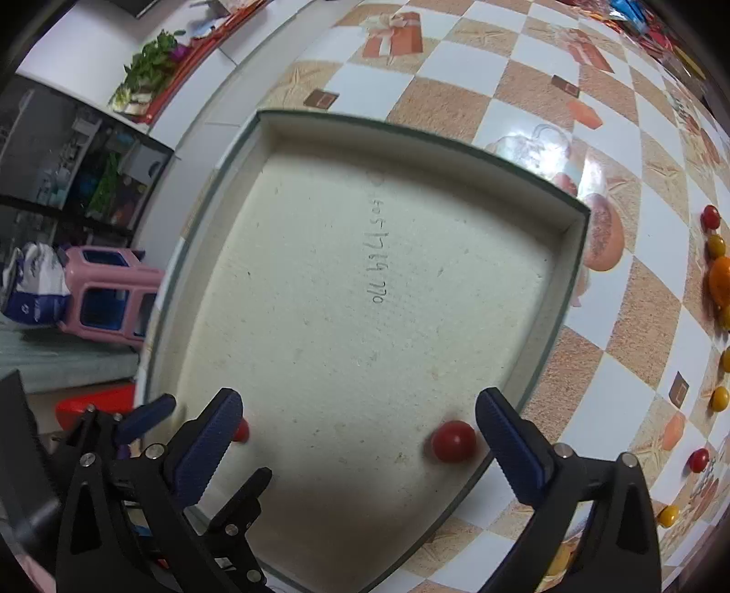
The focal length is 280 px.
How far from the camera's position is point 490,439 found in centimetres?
9.1

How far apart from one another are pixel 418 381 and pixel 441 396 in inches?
0.59

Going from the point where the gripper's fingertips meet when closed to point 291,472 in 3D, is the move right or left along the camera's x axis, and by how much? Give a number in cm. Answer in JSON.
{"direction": "left", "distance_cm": 4.4}

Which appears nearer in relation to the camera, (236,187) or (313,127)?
(313,127)

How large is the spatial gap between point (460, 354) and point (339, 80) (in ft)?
0.716

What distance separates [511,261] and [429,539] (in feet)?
0.584

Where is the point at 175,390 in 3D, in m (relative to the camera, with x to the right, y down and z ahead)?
(-0.151, 0.065, 0.189)

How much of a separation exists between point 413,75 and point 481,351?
0.202m

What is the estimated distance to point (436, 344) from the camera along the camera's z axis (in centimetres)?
13.9

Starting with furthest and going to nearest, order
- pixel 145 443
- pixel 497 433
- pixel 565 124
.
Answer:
pixel 145 443 > pixel 565 124 > pixel 497 433

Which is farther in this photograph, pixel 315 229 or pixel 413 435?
pixel 315 229

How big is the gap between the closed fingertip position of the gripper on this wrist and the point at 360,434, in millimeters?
36

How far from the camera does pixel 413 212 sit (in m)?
0.145

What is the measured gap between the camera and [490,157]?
10.7 centimetres

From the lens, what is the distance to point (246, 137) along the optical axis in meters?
0.149

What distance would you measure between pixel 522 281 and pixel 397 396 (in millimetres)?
90

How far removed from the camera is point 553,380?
0.401ft

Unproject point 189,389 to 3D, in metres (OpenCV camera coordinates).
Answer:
(-0.133, 0.062, 0.186)

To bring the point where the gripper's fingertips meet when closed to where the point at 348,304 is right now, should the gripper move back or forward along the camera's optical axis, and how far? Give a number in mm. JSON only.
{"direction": "forward", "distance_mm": 23}

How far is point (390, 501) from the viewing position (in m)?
0.140

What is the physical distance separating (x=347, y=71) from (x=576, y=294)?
0.231 meters

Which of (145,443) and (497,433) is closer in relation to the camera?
(497,433)

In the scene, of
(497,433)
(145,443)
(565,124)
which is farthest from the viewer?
(145,443)

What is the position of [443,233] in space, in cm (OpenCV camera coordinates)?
(4.5, -4.1, 14.0)

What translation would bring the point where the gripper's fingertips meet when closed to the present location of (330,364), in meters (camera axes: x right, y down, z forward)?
(-0.016, -0.007, 0.024)

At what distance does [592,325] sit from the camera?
4.58 inches

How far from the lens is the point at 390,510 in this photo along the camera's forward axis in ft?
0.458
